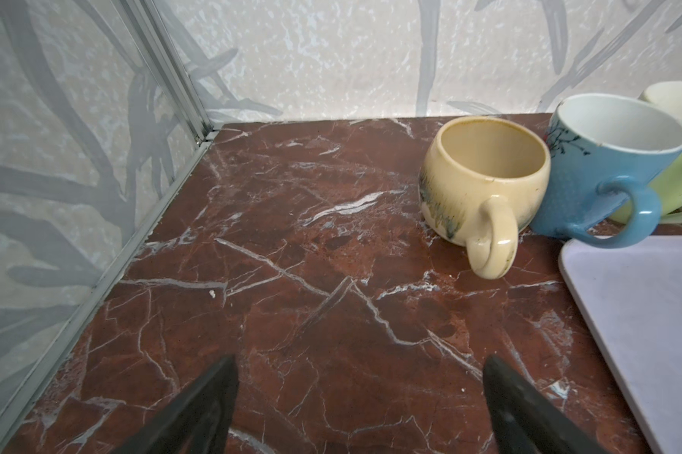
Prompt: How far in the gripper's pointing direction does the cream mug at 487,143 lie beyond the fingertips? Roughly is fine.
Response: 18 cm

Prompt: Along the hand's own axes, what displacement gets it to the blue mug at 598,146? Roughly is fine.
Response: right 16 cm; up 5 cm; forward 12 cm

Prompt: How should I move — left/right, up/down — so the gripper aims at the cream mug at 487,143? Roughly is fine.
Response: right 12 cm; up 4 cm

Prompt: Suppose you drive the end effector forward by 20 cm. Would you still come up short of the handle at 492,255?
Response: no

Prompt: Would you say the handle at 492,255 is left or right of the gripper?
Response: right

